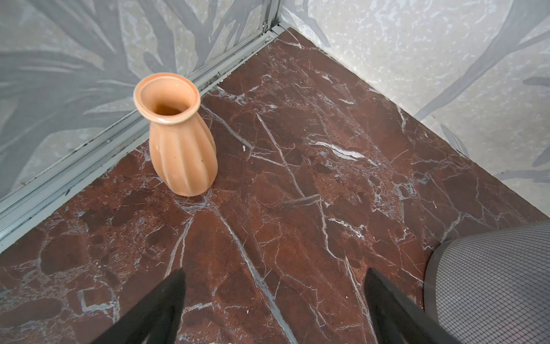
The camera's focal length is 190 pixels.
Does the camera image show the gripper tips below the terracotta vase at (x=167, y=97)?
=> Yes.
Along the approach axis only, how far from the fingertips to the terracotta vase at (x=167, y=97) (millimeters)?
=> 83 mm from the fingertips.
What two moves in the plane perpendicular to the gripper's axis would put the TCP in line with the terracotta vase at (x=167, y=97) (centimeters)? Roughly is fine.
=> Go 7 cm left and 7 cm up.
